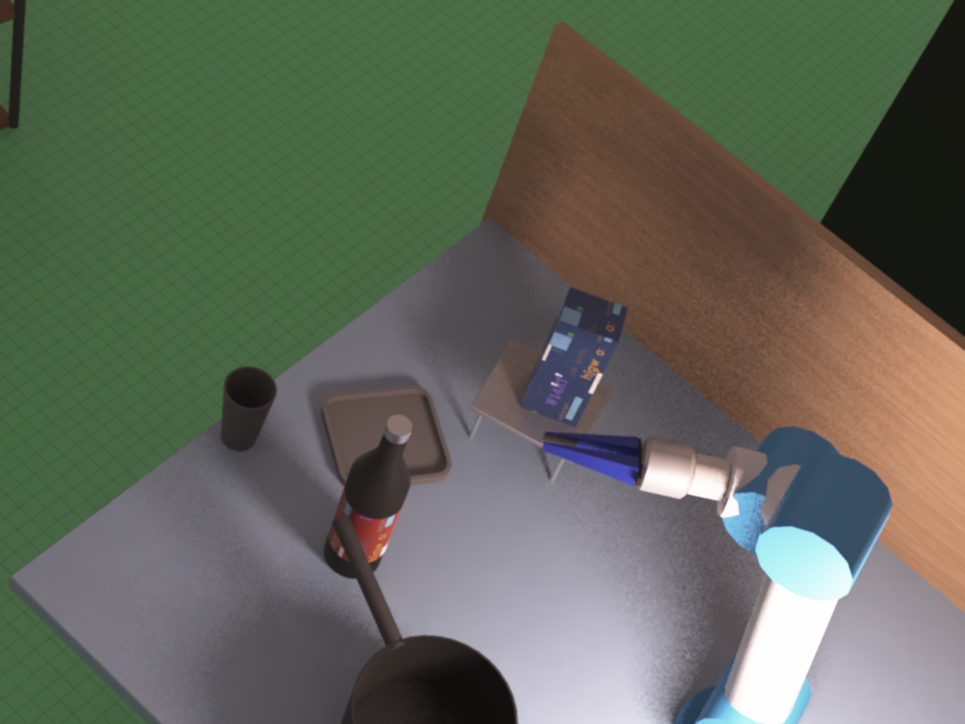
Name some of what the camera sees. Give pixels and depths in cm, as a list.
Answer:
- tray [368, 420]: 247.9 cm
- bottle [372, 498]: 218.4 cm

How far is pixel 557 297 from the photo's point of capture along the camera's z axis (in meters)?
2.69

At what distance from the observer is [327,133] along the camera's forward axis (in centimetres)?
382.9

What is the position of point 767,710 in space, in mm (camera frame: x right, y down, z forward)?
(338, 413, 2158)

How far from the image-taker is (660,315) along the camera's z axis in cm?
262.1

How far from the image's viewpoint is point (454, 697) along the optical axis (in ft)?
7.43

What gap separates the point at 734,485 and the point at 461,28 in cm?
225.2

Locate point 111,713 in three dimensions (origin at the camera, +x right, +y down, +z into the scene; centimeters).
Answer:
(-60.5, 57.3, 296.6)

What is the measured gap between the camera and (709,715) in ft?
7.20

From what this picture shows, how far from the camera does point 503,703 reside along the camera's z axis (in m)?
2.18

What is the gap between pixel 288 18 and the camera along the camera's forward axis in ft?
13.13

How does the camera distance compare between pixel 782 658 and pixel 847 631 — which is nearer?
pixel 782 658

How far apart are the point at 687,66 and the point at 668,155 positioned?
72.71 inches

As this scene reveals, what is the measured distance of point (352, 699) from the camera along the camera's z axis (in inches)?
83.01

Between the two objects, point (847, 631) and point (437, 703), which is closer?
point (437, 703)

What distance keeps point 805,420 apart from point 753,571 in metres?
0.23

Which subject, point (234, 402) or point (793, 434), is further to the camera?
point (234, 402)

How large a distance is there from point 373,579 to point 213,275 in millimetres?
1466
